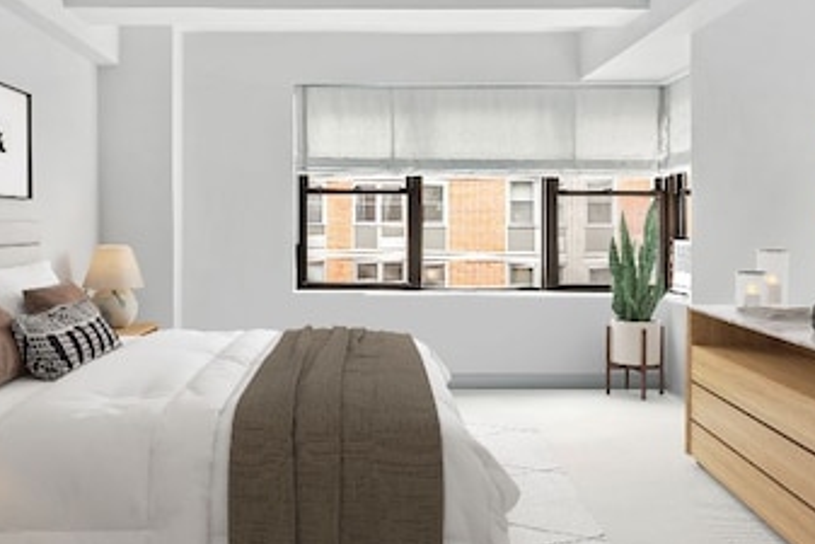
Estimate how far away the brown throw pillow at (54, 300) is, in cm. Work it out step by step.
Edge pixels: (22, 305), (85, 292)
True size ≈ 27.7 cm
Size in pixels = sqrt((85 - 22)^2 + (305 - 292)^2) = 64 px
Focal length ≈ 980 px
Depth = focal length * true size / size in pixels = 980 * 27.7 / 64 = 424.2 cm
